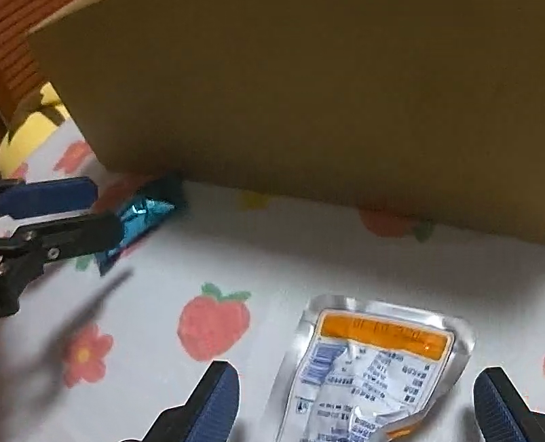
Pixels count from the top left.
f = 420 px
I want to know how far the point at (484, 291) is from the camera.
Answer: Approx. 14 cm
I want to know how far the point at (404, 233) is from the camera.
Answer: Approx. 17 cm
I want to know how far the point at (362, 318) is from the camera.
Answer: Approx. 14 cm
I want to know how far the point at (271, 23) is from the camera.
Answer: Approx. 13 cm
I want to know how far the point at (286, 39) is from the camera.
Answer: Approx. 13 cm
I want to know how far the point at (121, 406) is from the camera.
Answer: Approx. 16 cm
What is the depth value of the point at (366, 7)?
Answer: Approx. 11 cm
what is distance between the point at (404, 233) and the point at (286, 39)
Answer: Approx. 9 cm
